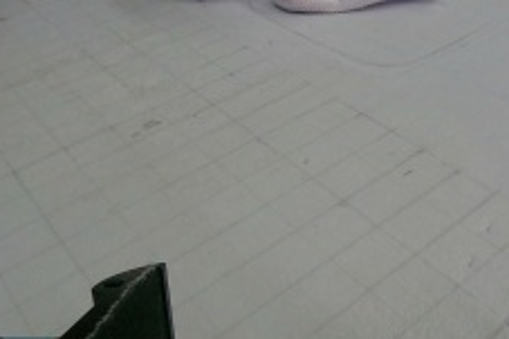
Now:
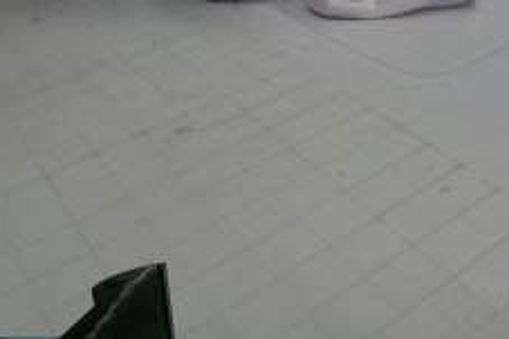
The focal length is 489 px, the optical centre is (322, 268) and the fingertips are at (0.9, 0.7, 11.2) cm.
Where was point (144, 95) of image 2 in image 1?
[111, 91]
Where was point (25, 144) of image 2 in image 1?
out of view
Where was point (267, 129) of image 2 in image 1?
[235, 120]
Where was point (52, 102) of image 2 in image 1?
[18, 100]
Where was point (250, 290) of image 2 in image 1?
[220, 274]
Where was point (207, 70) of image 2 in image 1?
[173, 66]
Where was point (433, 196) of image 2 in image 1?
[396, 179]
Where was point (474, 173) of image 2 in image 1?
[435, 157]
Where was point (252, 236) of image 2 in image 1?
[221, 223]
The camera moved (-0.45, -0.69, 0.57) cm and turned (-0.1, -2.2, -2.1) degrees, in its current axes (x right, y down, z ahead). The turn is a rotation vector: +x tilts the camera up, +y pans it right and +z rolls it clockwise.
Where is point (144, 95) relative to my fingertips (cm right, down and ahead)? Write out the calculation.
Same point in image 1: (111, 91)
Lens distortion: small
Corrected for the turn = (111, 91) rotated by (0.1, 2.2, 2.1) degrees = (139, 86)
Shift in y = 86 - 95 = -9 px, too small to triangulate
Depth by eye ≈ 25.1 cm
Right of the camera = (x - centre x) * depth / focal length = (144 - 322) * 25.1 / 489 = -9.1 cm
Down from the camera = (y - centre y) * depth / focal length = (95 - 268) * 25.1 / 489 = -8.9 cm
From the fingertips = (right, down, depth) - fingertips = (-9.1, -8.9, 25.1) - (0.9, 0.7, 11.2) = (-10.0, -9.6, 13.9) cm
Would closing now pinch that exact spot? no
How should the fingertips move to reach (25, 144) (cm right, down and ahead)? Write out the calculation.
Same point in image 1: out of view, so can't triangulate
Depth by eye ≈ 22.8 cm
Right of the camera ≈ -14.0 cm
Down from the camera ≈ -5.8 cm
From the fingertips = (right, down, depth) - fingertips = (-14.0, -5.8, 22.8) - (0.9, 0.7, 11.2) = (-14.9, -6.5, 11.6) cm
Would closing now pinch that exact spot? no
